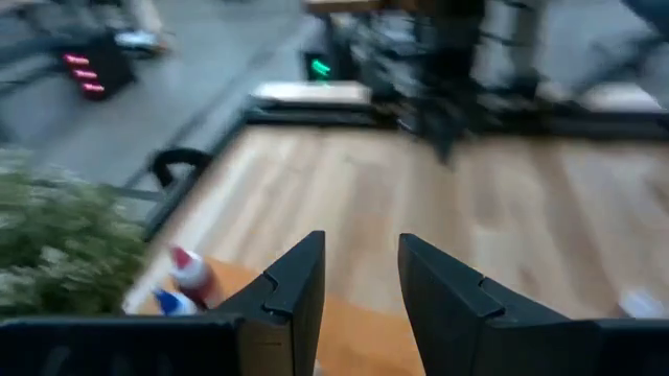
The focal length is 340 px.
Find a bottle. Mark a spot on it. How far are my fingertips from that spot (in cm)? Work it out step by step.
Where the fingertips would meet: at (368, 250), depth ≈ 11.0 cm
Bottle: at (175, 304), depth ≈ 26.0 cm
Ahead = object depth - fingertip depth = 26.0 - 11.0 = 15.0 cm
Right of the fingertips ≈ -13.5 cm
Down from the fingertips ≈ 6.9 cm
Total distance = √(ahead² + right² + down²) = √(15.0² + (-13.5)² + 6.9²) = 21.3 cm
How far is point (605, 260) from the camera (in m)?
0.364
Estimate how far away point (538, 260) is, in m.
0.373
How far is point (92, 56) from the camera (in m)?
2.954
